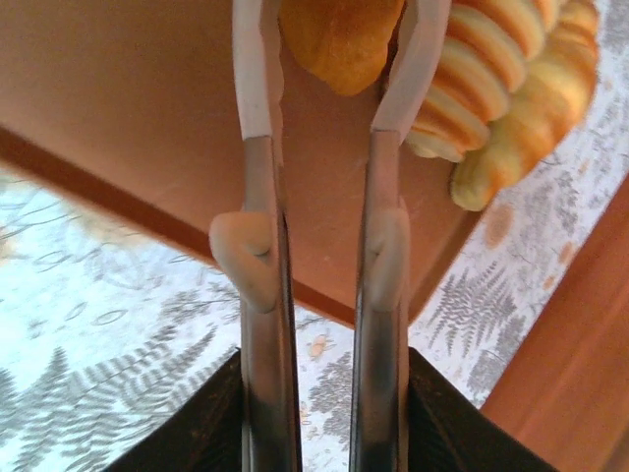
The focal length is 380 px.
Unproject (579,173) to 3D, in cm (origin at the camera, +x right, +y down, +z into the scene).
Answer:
(26.6, -6.7, 38.3)

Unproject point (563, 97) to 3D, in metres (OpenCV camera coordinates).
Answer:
(0.142, -0.081, 0.217)

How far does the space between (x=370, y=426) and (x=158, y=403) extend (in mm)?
158

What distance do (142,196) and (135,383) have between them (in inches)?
3.63

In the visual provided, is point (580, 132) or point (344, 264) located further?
point (580, 132)

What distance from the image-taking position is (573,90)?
21.6cm

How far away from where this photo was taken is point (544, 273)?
0.426 m

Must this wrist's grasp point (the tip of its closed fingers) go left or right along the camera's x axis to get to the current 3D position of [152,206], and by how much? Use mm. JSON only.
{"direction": "left", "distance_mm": 67}

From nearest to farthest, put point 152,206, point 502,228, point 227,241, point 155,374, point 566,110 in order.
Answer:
point 227,241, point 152,206, point 155,374, point 566,110, point 502,228

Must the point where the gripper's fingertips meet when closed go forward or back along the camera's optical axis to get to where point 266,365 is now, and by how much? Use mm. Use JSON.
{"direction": "back", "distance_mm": 22}

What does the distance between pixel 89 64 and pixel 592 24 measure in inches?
10.58

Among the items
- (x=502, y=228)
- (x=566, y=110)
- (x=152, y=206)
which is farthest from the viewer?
(x=502, y=228)

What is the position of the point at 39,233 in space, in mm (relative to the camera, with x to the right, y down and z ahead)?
(-99, -2, 136)

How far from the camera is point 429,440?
6.7 cm

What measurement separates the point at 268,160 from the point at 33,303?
121mm

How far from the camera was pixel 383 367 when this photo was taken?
0.235 feet

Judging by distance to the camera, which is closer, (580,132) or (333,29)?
(333,29)

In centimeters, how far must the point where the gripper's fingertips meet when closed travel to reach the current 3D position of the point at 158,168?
10.1

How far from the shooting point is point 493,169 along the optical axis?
23.4 cm

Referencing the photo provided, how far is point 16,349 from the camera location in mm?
145

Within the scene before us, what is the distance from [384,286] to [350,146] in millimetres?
138

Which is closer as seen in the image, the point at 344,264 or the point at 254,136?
the point at 254,136

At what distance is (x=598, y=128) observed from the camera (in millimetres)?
370

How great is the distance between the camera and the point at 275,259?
7.6cm

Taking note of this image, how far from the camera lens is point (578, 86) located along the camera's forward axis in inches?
8.49

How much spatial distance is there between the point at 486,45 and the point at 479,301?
0.245 metres

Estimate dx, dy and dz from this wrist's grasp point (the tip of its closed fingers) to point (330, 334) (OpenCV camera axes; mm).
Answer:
(8, 30, 153)
